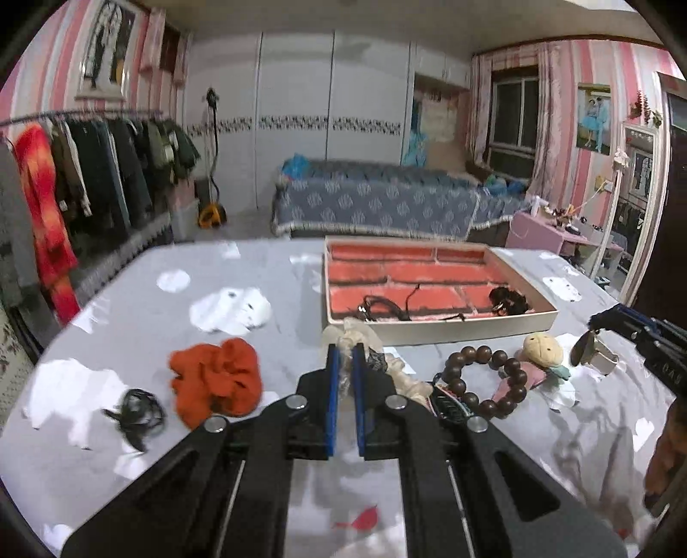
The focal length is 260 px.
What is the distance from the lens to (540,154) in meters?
1.80

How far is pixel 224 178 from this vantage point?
306.5cm

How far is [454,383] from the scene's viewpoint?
0.731 ft

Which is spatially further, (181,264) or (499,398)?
(181,264)

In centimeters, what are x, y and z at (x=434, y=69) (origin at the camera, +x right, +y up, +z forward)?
(125.8, 295.1, 262.3)

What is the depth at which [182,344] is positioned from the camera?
255 mm

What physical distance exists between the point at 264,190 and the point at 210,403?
3480mm

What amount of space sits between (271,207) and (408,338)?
3.47m

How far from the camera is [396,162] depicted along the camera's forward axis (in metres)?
3.35

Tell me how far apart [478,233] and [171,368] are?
1.97m

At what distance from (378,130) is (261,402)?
3.62m

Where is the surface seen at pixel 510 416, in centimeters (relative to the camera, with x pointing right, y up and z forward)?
(16.2, -13.1, 19.4)

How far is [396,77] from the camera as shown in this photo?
269.7cm

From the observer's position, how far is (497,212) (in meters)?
1.67

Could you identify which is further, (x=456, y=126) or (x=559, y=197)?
(x=456, y=126)

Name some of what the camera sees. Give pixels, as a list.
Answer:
- wooden bead bracelet (485, 377)

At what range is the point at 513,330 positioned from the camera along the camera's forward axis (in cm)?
29.4

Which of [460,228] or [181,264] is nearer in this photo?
[181,264]
